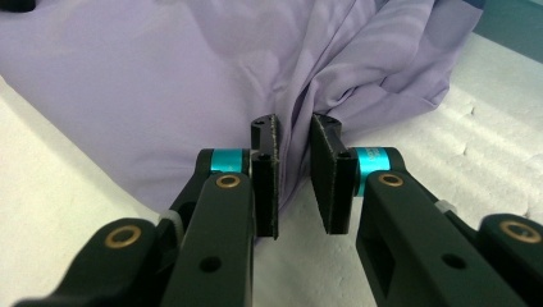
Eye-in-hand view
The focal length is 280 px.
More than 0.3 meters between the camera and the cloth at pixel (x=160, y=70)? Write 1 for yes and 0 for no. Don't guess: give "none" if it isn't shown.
0

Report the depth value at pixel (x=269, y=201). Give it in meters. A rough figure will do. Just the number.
0.07

